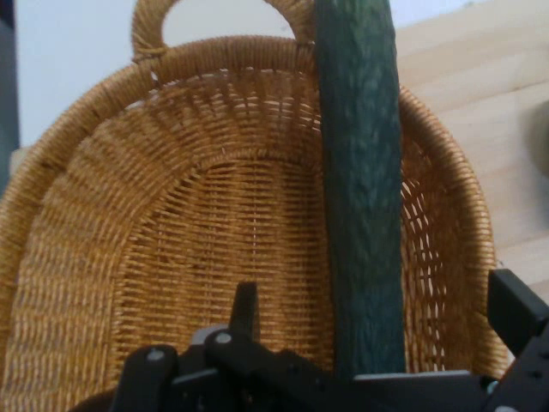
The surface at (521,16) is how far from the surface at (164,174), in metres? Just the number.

0.258

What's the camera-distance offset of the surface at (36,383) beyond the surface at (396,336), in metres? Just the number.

0.046

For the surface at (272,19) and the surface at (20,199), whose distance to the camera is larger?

surface at (272,19)

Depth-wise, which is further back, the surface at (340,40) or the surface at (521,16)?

surface at (521,16)

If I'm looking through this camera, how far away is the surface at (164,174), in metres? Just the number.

0.342

